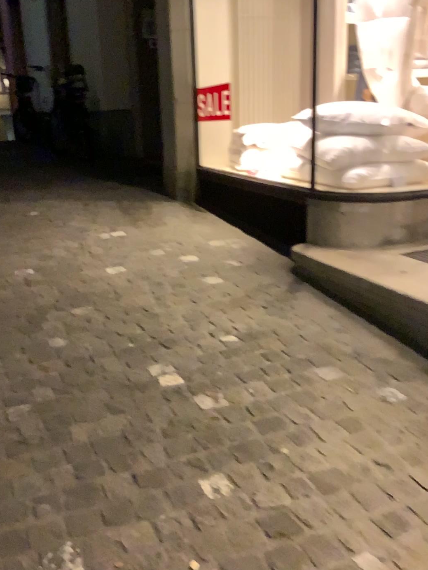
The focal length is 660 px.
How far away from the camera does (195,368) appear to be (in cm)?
259

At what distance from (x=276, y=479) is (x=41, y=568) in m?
0.70

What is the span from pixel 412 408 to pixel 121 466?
1019 millimetres

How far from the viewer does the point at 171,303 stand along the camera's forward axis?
10.7 feet

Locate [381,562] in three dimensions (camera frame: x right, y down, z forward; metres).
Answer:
(0.41, 0.68, 1.60)

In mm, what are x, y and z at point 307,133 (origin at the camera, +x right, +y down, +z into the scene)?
(579, -941, 4185)

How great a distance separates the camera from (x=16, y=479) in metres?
1.94

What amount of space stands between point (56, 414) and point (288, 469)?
0.84m

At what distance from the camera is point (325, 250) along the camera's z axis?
144 inches

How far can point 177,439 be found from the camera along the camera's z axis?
2134 millimetres

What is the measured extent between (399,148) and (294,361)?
65.8 inches

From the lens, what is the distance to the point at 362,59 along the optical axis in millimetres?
4458

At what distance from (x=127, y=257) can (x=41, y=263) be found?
0.52 m

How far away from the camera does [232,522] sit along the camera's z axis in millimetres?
1751

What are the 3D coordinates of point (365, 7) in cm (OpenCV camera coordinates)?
(97, -178, 436)

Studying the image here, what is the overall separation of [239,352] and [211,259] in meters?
1.31

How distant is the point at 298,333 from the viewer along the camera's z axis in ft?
9.42

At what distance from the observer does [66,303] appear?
130 inches
